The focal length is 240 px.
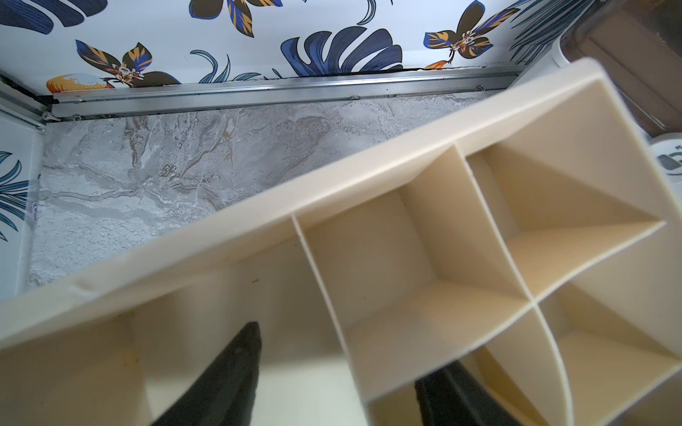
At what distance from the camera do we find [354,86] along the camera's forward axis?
15.27 inches

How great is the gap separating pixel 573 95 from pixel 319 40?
0.345 meters

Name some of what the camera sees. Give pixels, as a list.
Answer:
- divider (320,266)
- organiser (258,205)

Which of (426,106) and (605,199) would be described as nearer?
(605,199)

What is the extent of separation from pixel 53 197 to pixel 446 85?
1.982 feet

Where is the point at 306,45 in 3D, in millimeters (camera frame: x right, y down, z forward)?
(-44, -220, 359)

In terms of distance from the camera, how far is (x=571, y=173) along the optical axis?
91mm

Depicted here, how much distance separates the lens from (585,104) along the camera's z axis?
82mm

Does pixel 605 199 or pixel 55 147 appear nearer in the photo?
pixel 605 199

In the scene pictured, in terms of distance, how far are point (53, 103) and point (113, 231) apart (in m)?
0.221

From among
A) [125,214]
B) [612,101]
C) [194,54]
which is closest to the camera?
[612,101]

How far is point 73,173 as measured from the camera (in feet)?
1.086

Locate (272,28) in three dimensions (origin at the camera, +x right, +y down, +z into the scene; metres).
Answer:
(-0.086, -0.220, 0.324)

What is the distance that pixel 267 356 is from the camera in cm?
10.4

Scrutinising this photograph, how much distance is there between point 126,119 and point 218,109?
0.131m

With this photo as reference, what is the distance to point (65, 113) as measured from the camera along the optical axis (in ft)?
1.154

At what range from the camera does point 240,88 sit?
378 mm

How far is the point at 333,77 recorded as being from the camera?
1.295 ft
